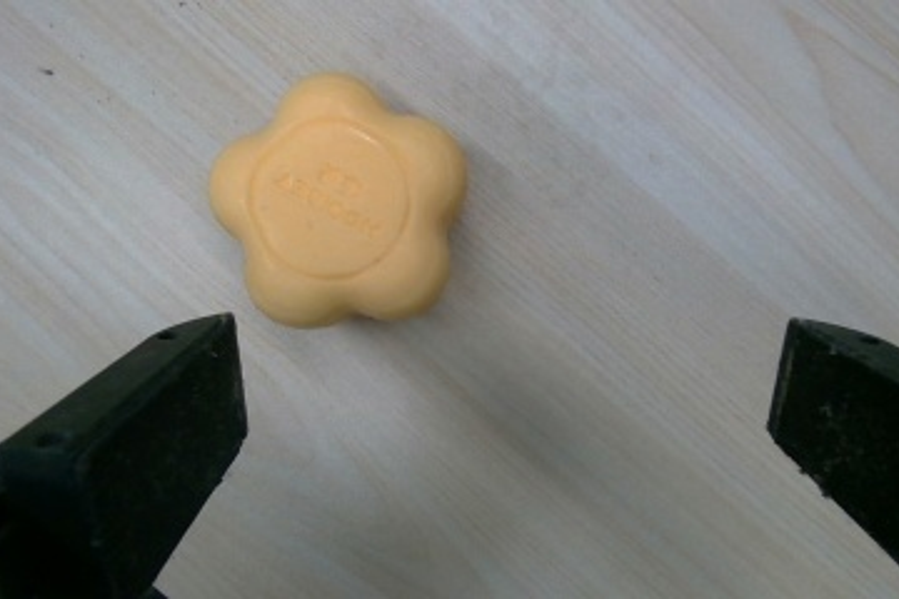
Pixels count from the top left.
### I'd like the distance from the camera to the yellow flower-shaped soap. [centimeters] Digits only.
12.9

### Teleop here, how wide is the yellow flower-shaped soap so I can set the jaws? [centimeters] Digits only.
6.0

